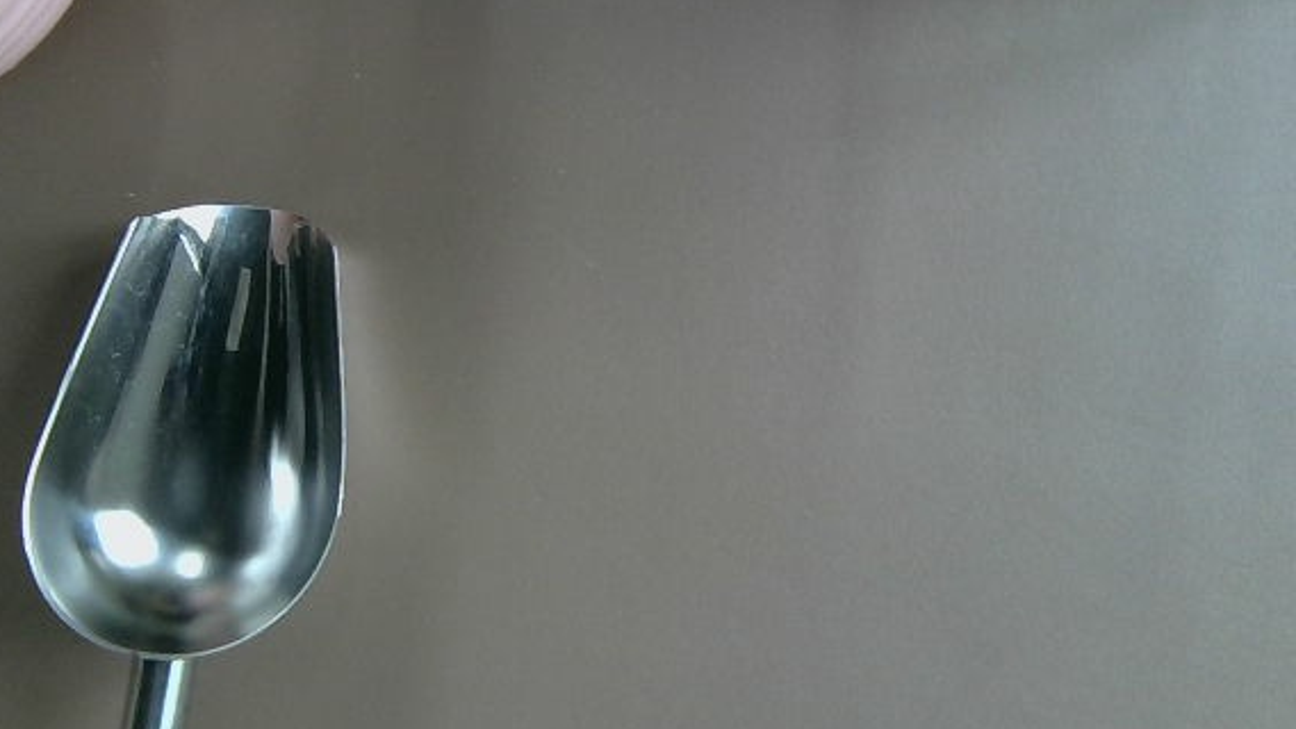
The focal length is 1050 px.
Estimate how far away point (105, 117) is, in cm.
37.5
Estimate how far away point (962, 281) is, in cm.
37.3
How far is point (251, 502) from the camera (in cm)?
34.7
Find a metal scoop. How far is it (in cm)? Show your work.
Pixel: (192, 459)
Edges: (27, 474), (308, 582)
Span in the image = sqrt((308 - 27)^2 + (582 - 474)^2) = 301 px
True span ≈ 9.6 cm
Distance = focal length * true span / span in the image = 1050 * 9.6 / 301 = 33.5 cm
